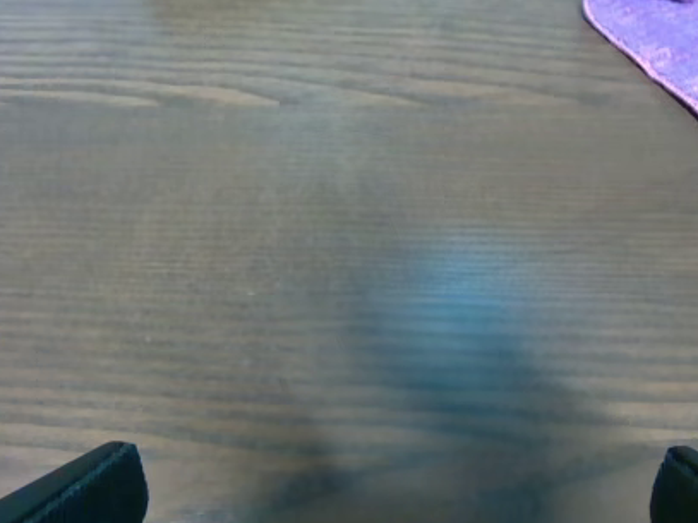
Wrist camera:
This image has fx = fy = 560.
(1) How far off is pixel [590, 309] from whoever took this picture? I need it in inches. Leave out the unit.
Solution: 9
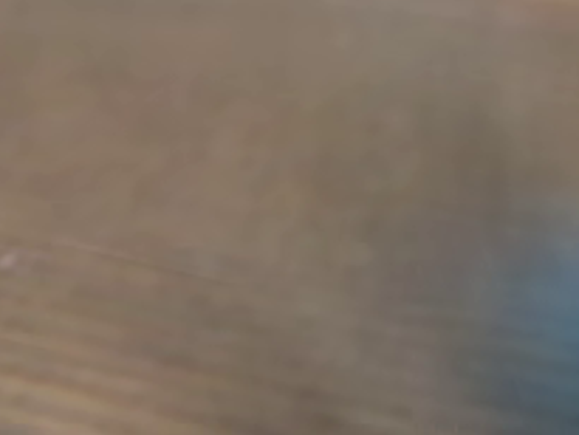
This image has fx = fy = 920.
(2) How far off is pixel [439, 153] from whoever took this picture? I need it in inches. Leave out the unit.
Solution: 11
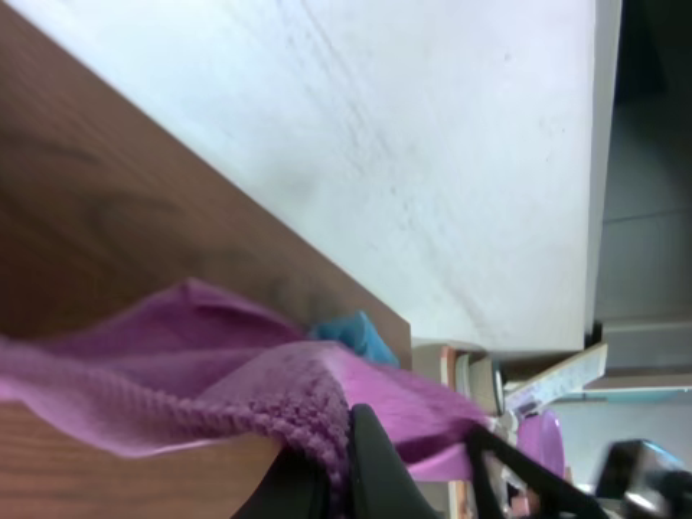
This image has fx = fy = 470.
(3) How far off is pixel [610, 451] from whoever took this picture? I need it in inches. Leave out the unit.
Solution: 12
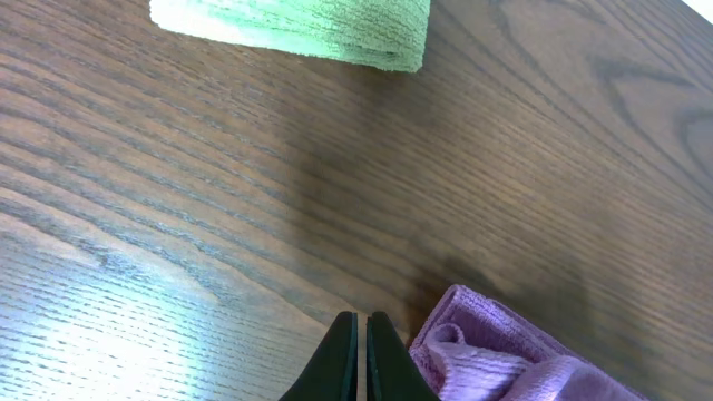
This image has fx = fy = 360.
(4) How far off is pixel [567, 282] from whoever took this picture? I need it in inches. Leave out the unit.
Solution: 10
